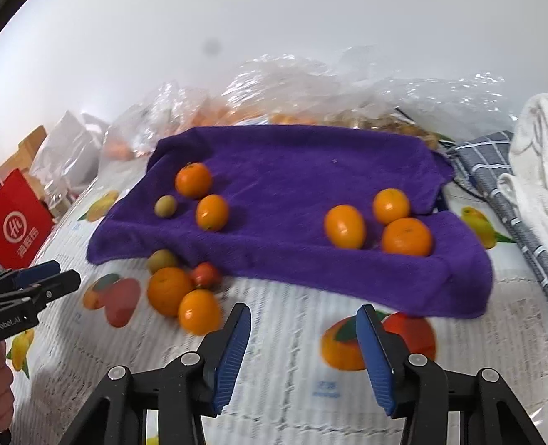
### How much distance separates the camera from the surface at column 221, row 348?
The surface at column 221, row 348 sits about 8.0 cm away.

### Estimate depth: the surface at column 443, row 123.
30.0 cm, roughly.

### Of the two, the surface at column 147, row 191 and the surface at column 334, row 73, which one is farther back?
The surface at column 334, row 73 lies farther out.

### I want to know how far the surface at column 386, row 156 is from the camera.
Roughly 29.4 cm.

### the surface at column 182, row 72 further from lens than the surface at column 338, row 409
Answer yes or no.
yes

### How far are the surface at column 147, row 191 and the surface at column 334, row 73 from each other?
About 29.4 cm apart.

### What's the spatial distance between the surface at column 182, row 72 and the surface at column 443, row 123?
approx 47.1 cm

